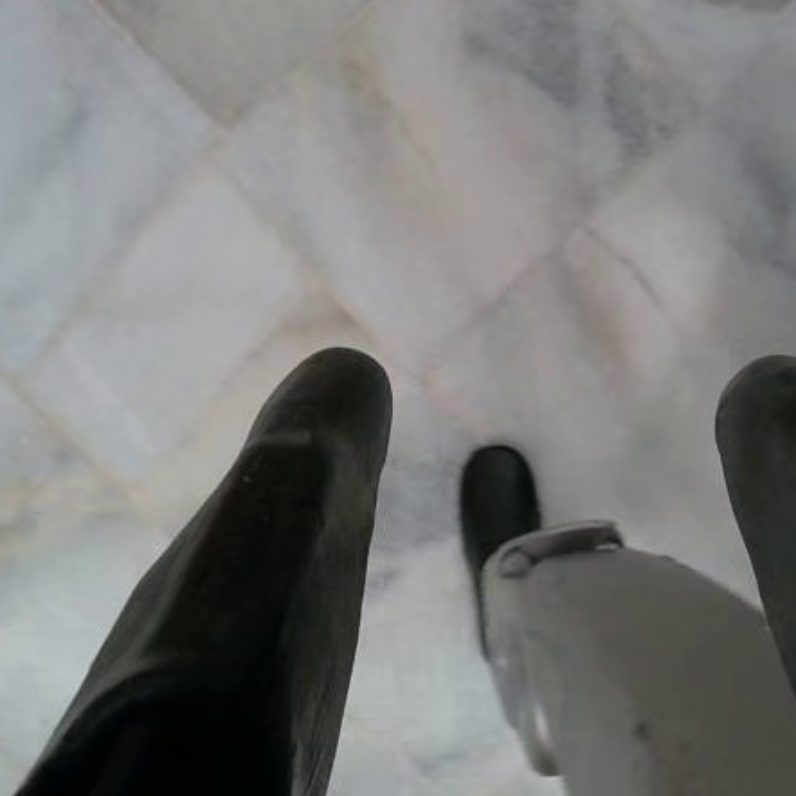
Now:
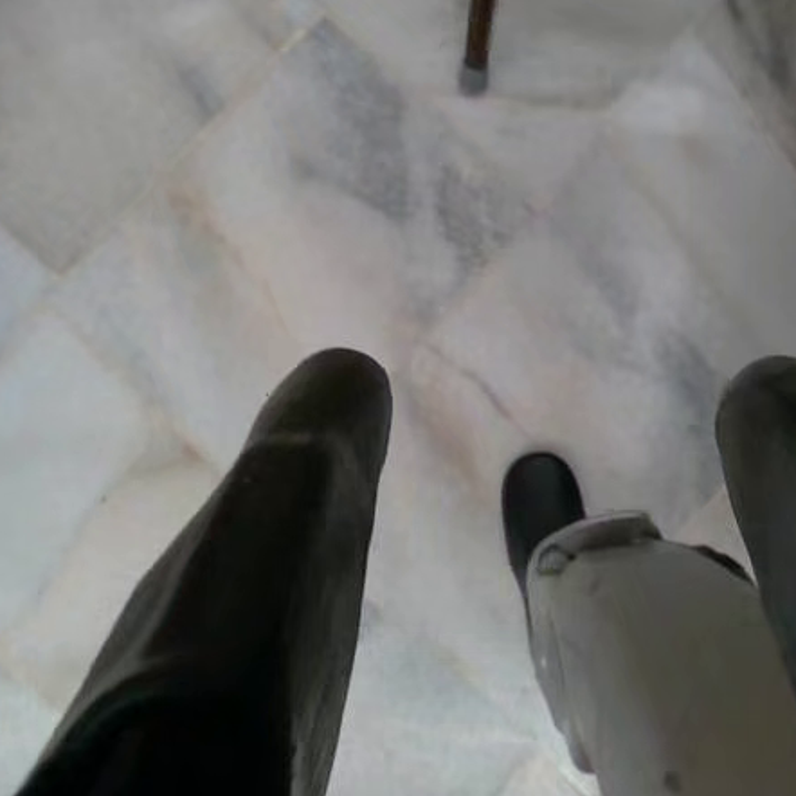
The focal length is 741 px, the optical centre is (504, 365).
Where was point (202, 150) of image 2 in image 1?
[376, 16]
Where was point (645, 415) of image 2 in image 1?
[791, 315]
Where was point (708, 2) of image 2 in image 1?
out of view
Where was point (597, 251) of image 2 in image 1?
[757, 151]
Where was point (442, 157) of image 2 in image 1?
[613, 45]
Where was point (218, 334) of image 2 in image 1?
[380, 200]
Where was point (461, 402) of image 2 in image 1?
[615, 287]
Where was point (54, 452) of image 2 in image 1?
[207, 305]
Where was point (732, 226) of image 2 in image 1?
out of view
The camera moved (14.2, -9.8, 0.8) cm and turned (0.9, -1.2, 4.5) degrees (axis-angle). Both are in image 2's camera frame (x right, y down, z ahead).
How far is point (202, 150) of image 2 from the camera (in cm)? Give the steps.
Match in image 1: (376, 16)
Lens distortion: small
With the camera's turn undone = (376, 16) rotated by (-0.9, 1.2, -4.5) degrees = (367, 42)
Shift in x = 367 − 202 = 165 px
Pixels from centre = 367 − 504 = -137 px
Depth = (focal length × move right − pixels from centre × move ahead) / shift = (741 × 14.2 − (-137) × 0.8) / 165 = (10522.2 − (-109.6)) / 165 = 10631.8 / 165 = 64.4 cm
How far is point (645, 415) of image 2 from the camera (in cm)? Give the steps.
Match in image 1: (791, 315)
Lens distortion: small
With the camera's turn undone = (791, 315) rotated by (-0.9, 1.2, -4.5) degrees = (804, 303)
Shift in x = 804 − 645 = 159 px
Pixels from centre = 804 − 504 = 300 px
Depth = (focal length × move right − pixels from centre × move ahead) / shift = (741 × 14.2 − 300 × 0.8) / 159 = (10522.2 − 240) / 159 = 10282.2 / 159 = 64.7 cm
